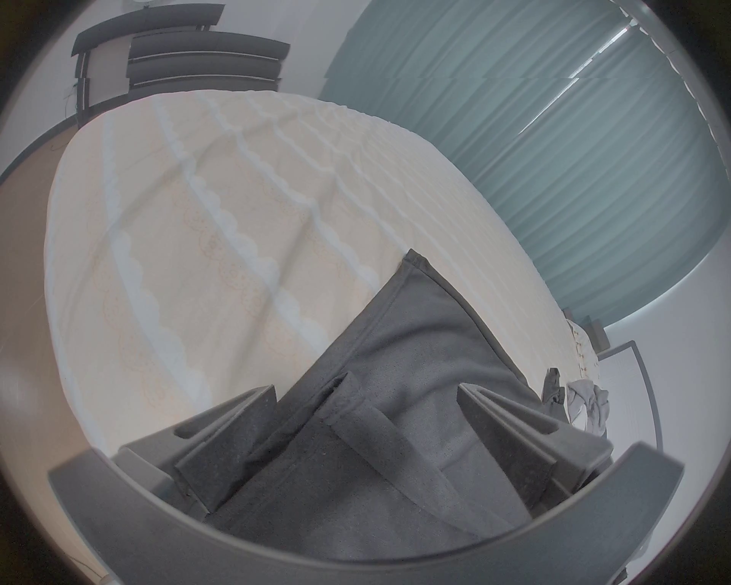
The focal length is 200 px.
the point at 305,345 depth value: 5 inches
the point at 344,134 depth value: 13 inches
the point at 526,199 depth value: 41 inches
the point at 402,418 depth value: 5 inches
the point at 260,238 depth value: 5 inches
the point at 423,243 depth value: 10 inches
